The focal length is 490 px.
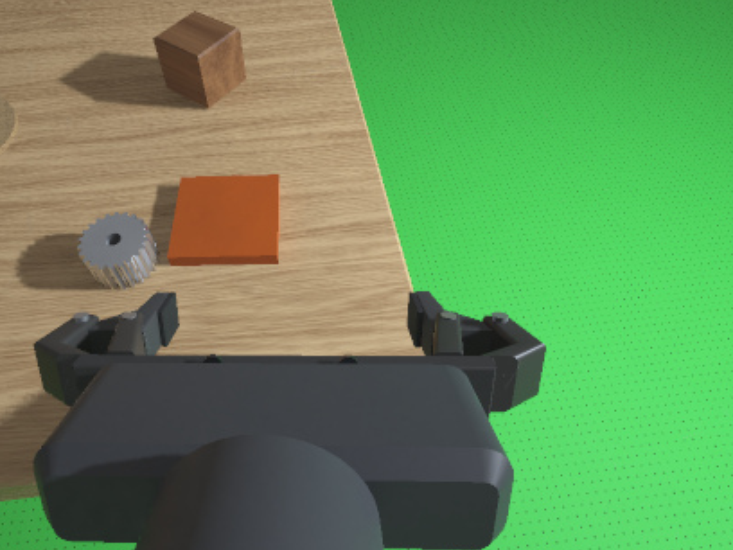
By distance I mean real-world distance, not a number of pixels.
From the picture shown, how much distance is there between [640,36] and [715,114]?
42.0cm

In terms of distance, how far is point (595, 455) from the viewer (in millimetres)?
1040

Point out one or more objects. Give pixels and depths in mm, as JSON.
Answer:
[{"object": "cube", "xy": [202, 58], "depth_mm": 298}, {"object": "tile", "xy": [225, 221], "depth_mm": 268}, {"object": "gear", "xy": [123, 257], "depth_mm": 234}]

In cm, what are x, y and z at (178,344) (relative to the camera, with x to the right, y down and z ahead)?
(-9.5, 3.4, 23.4)

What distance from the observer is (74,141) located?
30.3 centimetres

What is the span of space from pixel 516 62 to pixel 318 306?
68.33 inches

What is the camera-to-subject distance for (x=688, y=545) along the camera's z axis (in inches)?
38.30

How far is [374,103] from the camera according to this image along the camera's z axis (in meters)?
1.568

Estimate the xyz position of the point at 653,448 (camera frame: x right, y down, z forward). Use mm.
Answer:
(544, 336, 1061)

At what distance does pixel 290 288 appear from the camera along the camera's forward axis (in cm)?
25.8

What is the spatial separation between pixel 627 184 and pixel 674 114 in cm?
37.5

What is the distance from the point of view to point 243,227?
0.267 metres

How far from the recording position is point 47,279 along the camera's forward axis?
0.246 meters

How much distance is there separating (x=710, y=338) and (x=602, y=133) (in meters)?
0.664

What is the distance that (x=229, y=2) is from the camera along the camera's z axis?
40.5cm
